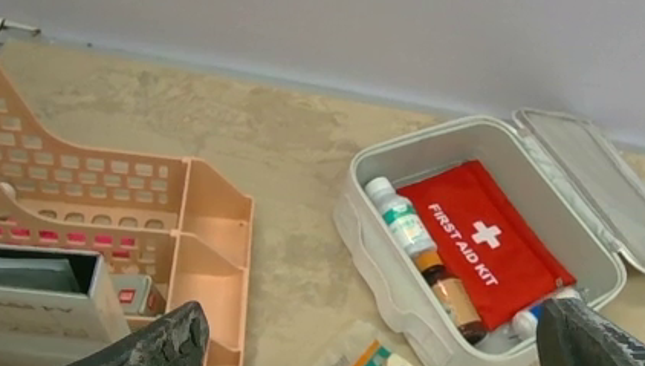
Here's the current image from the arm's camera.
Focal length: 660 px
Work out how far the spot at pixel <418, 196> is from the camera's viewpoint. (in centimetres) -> Its depth is about 72.8 centimetres.
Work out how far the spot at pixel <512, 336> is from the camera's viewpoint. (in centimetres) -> Its depth is about 64.1 centimetres.
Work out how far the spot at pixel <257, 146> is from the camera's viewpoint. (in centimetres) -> Its depth is about 76.1 centimetres.
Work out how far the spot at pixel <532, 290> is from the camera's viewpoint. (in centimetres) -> Its depth is about 67.4 centimetres.
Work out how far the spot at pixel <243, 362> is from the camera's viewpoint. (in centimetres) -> Its depth is about 59.9 centimetres.
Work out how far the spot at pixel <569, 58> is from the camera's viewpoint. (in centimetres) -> Its depth is about 81.1 centimetres.
